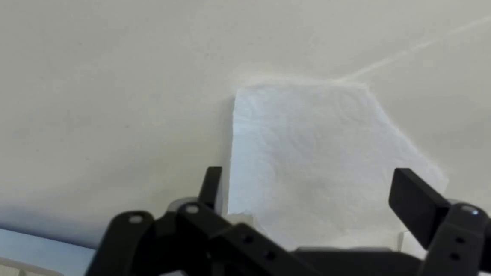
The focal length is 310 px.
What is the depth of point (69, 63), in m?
0.186
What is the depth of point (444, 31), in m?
0.192
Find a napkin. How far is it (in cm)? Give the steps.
Location: (313, 137)
Edge pixels: (229, 165), (436, 165)
Size in pixels = 436 − 229 = 207 px
Real size ≈ 16.1 cm
Depth = focal length × real size ÷ size in pixels = 310 × 16.1 ÷ 207 = 24.1 cm
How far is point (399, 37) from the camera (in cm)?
19.1
